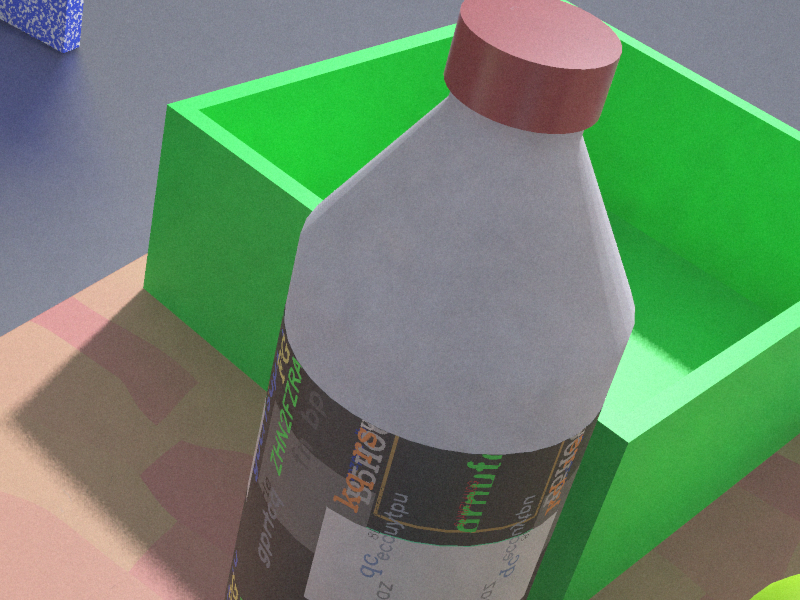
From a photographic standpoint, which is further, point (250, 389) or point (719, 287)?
point (719, 287)

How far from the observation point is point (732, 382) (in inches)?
14.79

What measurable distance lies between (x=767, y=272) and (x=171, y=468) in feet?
0.80

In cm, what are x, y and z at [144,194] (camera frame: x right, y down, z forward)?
(-40.3, -16.6, 220.0)

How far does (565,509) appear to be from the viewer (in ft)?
1.18

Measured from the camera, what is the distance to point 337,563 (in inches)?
11.30

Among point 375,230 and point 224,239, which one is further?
point 224,239

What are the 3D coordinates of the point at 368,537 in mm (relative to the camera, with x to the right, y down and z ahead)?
(-6, 48, 280)

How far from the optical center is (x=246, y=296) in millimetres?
422

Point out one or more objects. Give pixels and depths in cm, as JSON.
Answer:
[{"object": "bottle", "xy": [446, 335], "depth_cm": 25.3}]

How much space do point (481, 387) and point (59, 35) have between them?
2363 mm

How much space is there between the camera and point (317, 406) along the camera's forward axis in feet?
0.89

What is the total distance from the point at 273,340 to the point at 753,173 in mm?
198

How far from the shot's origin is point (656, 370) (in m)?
0.48

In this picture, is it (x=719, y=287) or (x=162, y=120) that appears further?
(x=162, y=120)

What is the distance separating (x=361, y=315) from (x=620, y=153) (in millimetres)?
309

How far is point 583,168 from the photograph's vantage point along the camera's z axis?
0.26 metres

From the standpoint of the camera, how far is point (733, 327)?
50.9 centimetres
